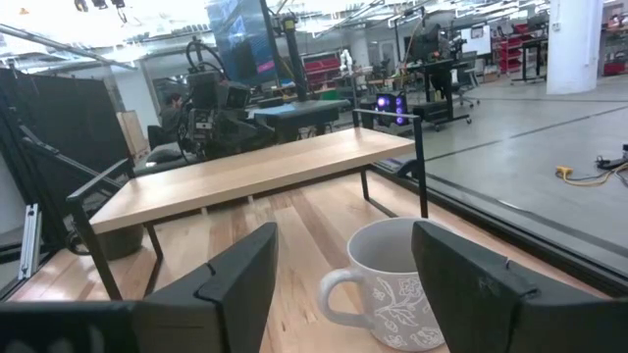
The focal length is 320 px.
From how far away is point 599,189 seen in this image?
7.526ft

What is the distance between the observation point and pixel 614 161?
8.438ft

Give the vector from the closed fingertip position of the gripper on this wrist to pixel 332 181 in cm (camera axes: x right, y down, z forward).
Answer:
(3.3, -1.0, 64.0)

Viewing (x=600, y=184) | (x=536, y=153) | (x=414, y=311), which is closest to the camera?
(x=414, y=311)

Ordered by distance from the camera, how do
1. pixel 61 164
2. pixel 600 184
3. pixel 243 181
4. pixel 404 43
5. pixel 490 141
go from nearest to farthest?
pixel 243 181, pixel 61 164, pixel 600 184, pixel 490 141, pixel 404 43

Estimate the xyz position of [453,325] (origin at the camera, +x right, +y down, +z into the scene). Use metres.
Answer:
(0.036, 0.038, 0.081)

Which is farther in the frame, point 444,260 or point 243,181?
point 243,181

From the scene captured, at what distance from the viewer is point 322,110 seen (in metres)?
1.16

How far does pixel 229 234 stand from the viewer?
0.58 m

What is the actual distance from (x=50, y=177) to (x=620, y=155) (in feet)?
12.69

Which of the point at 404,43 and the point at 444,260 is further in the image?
the point at 404,43

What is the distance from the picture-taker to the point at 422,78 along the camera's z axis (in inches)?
170.82

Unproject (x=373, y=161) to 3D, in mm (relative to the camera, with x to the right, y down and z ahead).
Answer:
(76, -21, 404)

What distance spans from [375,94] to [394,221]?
4.52 m

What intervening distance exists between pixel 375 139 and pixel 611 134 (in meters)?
4.08

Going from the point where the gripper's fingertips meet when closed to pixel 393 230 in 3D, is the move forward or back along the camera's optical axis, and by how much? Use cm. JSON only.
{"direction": "forward", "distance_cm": 22.6}

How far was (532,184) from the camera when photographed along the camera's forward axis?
8.420ft

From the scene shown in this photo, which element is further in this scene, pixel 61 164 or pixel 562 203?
pixel 562 203

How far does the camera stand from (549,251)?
0.36 meters

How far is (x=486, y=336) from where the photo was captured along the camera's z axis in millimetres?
68

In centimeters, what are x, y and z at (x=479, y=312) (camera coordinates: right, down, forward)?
(3.7, 3.0, 7.0)

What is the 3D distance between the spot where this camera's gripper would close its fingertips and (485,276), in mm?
49

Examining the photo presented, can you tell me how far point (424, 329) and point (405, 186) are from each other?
400 millimetres

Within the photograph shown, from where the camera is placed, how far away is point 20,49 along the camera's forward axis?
11.799ft

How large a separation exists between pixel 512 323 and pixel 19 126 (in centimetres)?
81.1

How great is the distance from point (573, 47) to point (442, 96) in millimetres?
1959

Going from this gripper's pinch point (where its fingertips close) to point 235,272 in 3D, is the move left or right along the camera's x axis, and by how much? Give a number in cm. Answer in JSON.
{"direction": "left", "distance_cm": 2.8}
